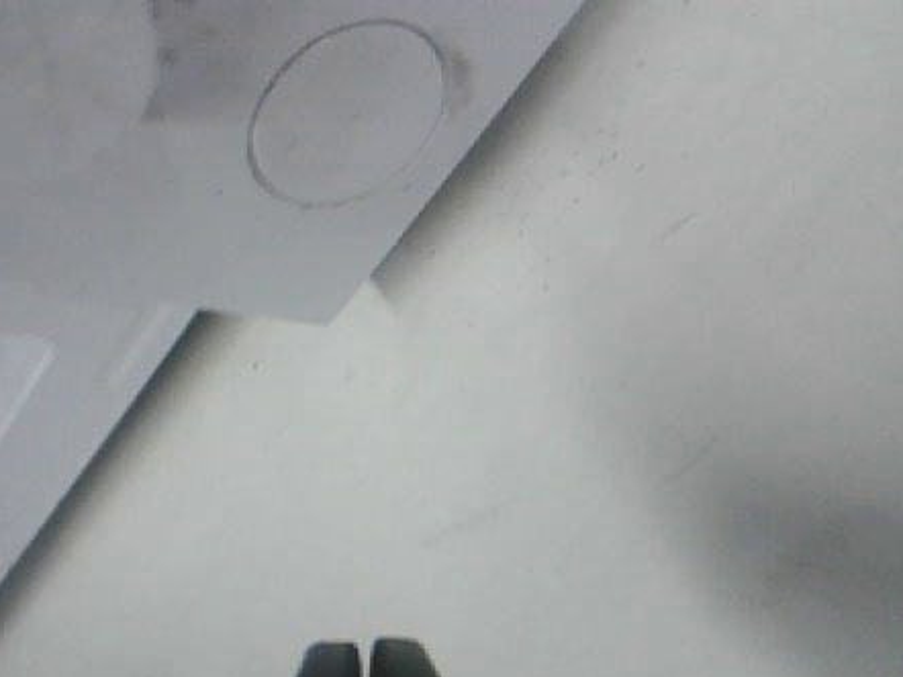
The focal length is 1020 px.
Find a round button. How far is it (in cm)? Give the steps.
Position in the image: (346, 113)
Edges: (260, 180), (434, 46)
Size in pixels = sqrt((434 - 260)**2 + (180 - 46)**2) = 220 px
True size ~ 3.4 cm
Distance from the camera = focal length * true size / size in pixels = 1020 * 3.4 / 220 = 15.8 cm
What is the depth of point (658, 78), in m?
0.179
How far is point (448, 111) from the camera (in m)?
0.174
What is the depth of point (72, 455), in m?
0.214
